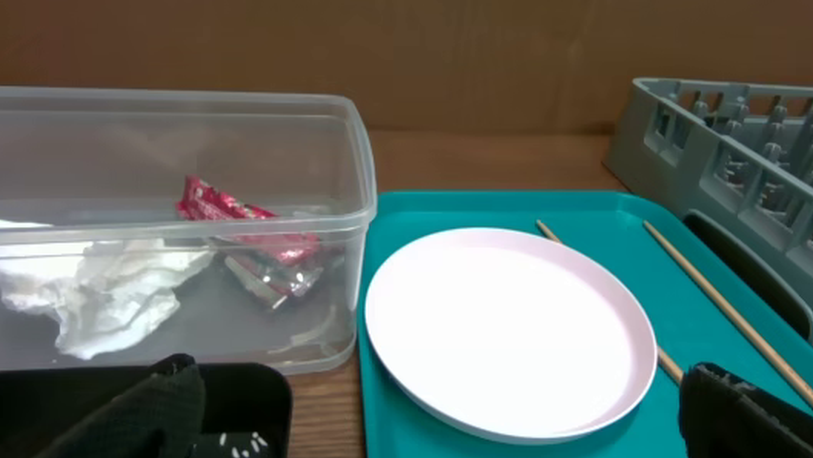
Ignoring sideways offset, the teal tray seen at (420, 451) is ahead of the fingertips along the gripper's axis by 10.3 centimetres.
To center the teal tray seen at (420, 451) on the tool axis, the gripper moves 1.2 centimetres left and 15.4 centimetres down.
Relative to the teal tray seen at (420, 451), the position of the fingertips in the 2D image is higher.
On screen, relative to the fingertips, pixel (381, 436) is lower.
